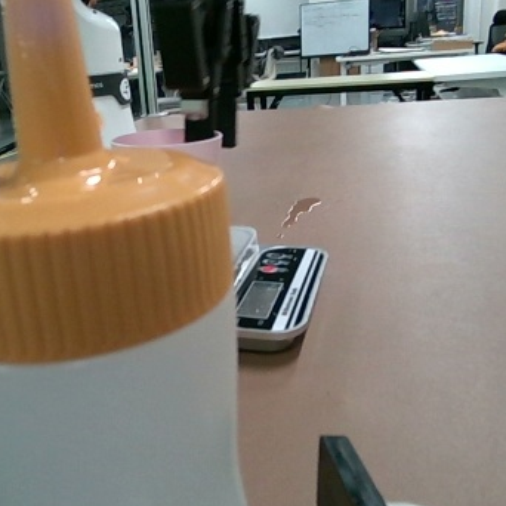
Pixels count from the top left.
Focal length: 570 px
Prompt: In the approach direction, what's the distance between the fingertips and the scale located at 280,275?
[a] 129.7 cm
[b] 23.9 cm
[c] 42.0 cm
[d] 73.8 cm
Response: [b] 23.9 cm

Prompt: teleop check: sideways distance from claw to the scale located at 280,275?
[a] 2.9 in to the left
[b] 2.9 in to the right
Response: [b] 2.9 in to the right

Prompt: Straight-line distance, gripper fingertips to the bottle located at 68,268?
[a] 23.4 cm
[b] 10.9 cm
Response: [b] 10.9 cm

